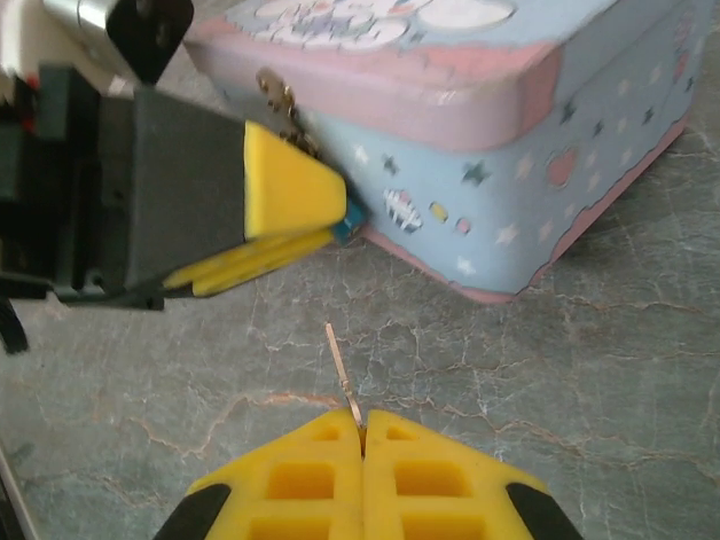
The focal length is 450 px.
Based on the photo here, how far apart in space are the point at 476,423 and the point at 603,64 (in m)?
0.14

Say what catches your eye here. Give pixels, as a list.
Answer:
- key (342, 364)

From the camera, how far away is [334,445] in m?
0.08

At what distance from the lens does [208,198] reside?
128 mm

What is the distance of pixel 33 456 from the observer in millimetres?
386

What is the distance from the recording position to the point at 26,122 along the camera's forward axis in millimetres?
123

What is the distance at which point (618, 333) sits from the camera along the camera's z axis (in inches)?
6.50

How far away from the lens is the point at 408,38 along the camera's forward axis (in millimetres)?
123

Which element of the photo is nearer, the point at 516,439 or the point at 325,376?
the point at 516,439

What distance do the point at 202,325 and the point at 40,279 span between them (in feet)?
0.65

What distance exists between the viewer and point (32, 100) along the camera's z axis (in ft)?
0.41

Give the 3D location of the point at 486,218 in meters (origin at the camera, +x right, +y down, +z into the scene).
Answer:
(0.035, -0.014, 0.125)

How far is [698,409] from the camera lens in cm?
14.4

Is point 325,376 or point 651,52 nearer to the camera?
point 651,52

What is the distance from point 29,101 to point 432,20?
0.12 m

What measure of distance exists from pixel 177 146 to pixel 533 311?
0.15 metres

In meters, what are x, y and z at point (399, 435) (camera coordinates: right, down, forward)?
(0.007, 0.030, 0.082)

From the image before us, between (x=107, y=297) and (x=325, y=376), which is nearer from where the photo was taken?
(x=107, y=297)
